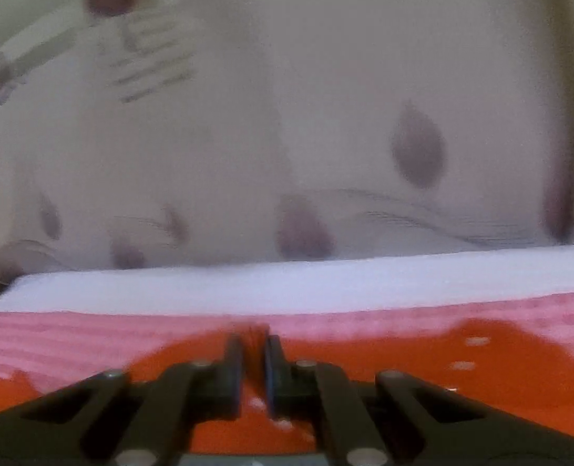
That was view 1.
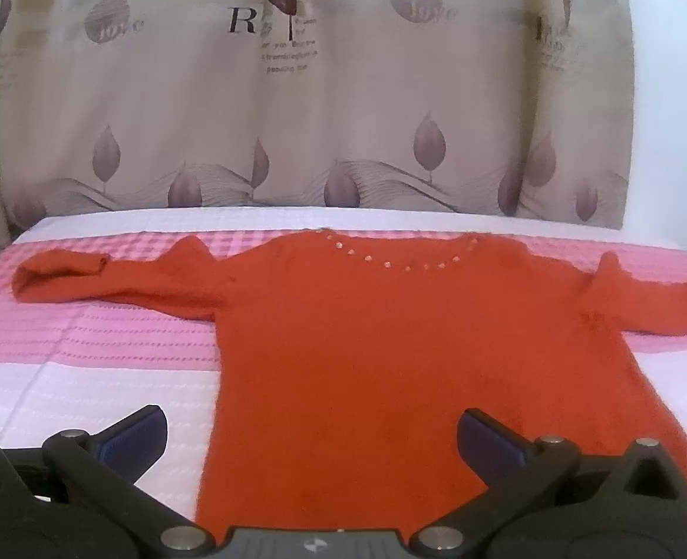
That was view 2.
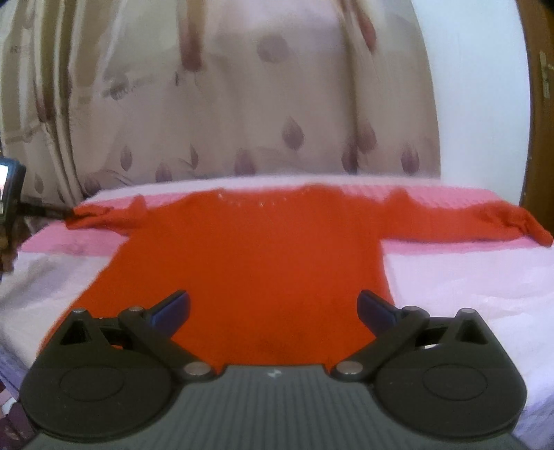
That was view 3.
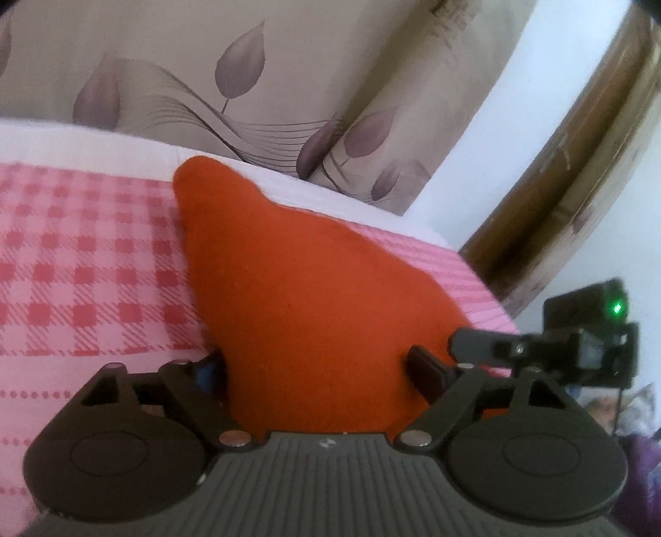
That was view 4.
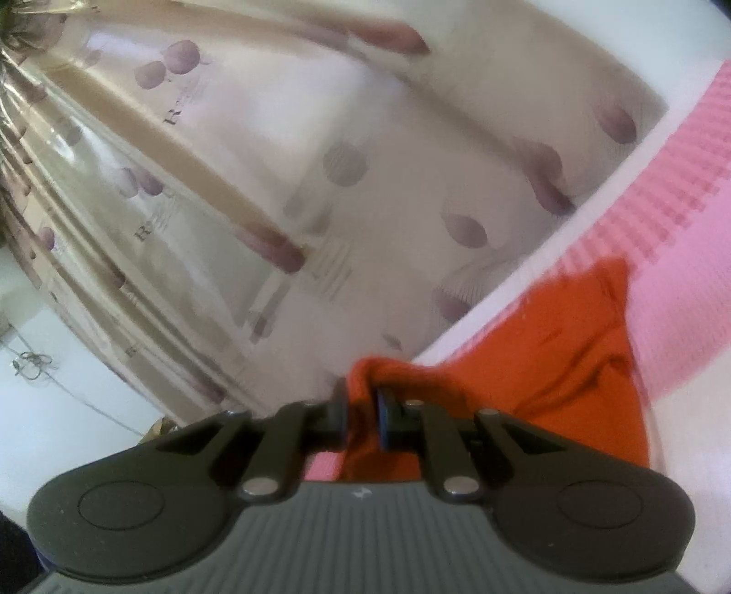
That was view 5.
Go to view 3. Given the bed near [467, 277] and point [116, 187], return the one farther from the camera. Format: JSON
{"answer": "point [116, 187]"}
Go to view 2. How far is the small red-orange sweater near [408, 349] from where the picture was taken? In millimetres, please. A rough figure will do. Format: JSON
{"answer_mm": 363}
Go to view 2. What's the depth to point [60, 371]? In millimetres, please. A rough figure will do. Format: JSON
{"answer_mm": 311}
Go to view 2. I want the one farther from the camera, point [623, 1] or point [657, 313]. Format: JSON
{"answer": "point [623, 1]"}
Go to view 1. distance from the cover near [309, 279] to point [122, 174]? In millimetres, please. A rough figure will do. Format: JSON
{"answer_mm": 254}
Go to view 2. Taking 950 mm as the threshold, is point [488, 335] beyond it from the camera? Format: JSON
{"answer": false}
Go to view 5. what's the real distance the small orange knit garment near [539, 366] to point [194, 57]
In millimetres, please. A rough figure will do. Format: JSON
{"answer_mm": 804}
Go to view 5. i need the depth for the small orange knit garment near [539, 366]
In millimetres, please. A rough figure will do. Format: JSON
{"answer_mm": 302}
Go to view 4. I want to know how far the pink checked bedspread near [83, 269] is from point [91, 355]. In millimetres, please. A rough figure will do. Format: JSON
{"answer_mm": 52}
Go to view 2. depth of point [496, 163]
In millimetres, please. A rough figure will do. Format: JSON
{"answer_mm": 664}
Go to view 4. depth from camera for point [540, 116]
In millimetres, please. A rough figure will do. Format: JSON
{"answer_mm": 576}
